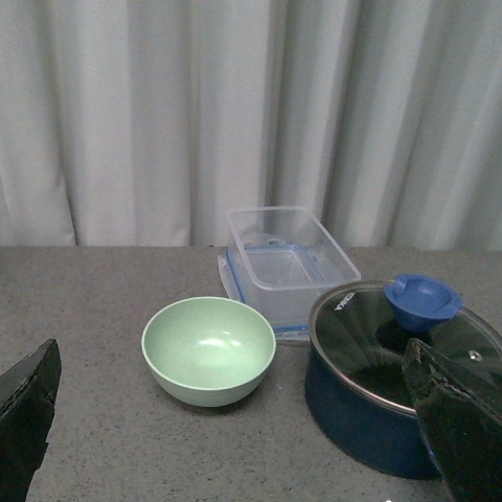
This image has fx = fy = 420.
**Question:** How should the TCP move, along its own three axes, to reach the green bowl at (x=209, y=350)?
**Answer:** 0.013 m right, 0.259 m down, 0.279 m forward

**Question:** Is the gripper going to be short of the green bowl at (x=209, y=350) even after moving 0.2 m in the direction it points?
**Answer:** yes

